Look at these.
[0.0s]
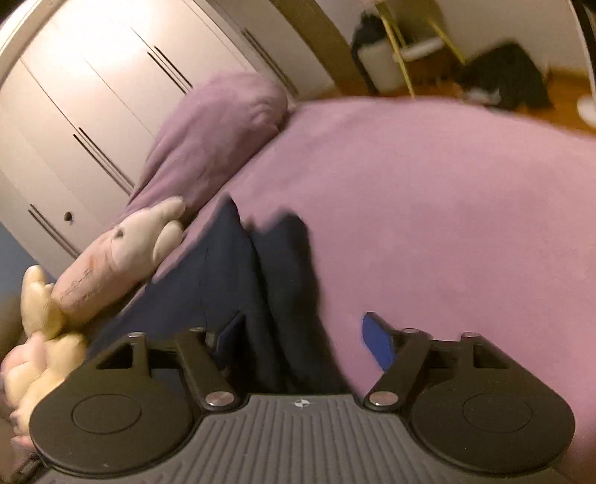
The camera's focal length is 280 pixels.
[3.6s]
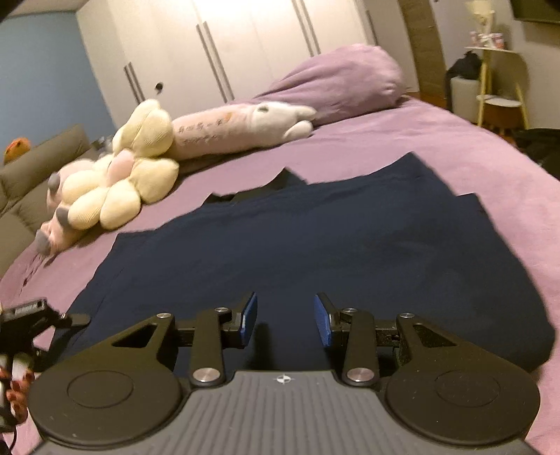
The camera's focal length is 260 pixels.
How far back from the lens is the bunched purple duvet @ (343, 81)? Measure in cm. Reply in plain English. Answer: Looking through the camera, the bunched purple duvet @ (343, 81) is about 71 centimetres away.
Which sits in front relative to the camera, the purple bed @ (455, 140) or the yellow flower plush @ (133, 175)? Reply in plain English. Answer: Of the purple bed @ (455, 140) and the yellow flower plush @ (133, 175), the shallower in depth is the purple bed.
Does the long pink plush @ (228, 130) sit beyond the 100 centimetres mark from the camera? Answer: no
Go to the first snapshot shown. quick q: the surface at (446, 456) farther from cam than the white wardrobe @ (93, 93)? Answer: no
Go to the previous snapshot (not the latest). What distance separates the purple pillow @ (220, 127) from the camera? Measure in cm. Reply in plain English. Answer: From the lens, the purple pillow @ (220, 127) is about 55 centimetres away.
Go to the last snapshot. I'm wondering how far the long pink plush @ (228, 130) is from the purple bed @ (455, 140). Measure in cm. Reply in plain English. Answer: The distance separating the purple bed @ (455, 140) and the long pink plush @ (228, 130) is roughly 60 centimetres.
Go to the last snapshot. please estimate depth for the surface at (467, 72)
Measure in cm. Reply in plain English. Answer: The surface at (467, 72) appears at a camera distance of 147 centimetres.
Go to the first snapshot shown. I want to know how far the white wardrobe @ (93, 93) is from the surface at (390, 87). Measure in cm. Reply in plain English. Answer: Measured in 3D, the distance from the white wardrobe @ (93, 93) to the surface at (390, 87) is 219 centimetres.
